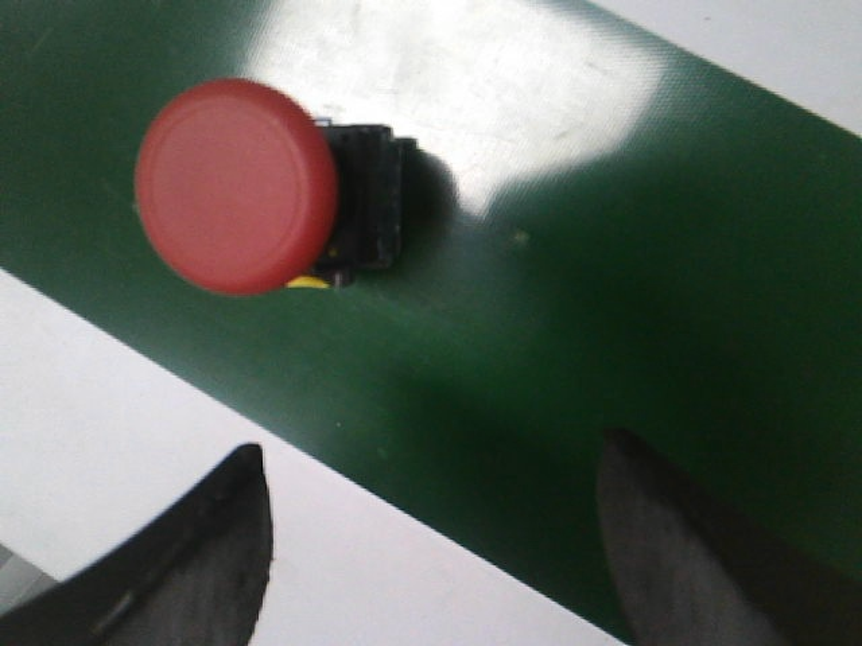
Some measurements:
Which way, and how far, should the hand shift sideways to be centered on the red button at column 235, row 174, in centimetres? left by 3.0
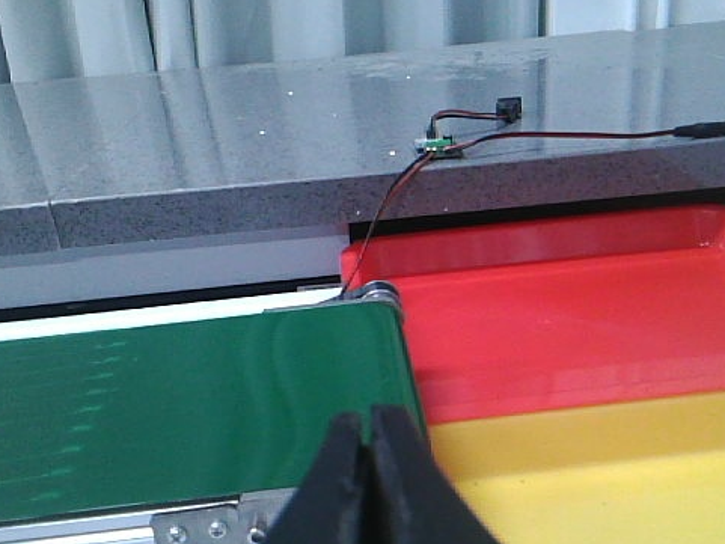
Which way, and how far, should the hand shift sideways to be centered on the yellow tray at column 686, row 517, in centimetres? right by 14.6
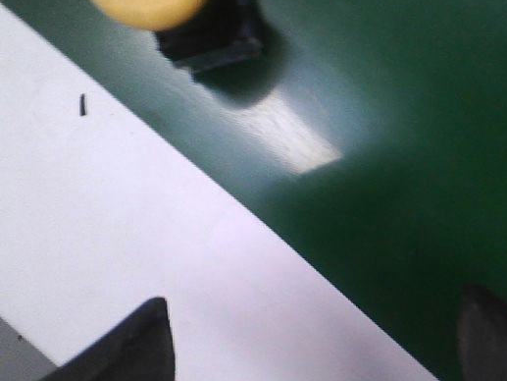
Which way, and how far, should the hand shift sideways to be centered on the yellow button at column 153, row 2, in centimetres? left by 4.4
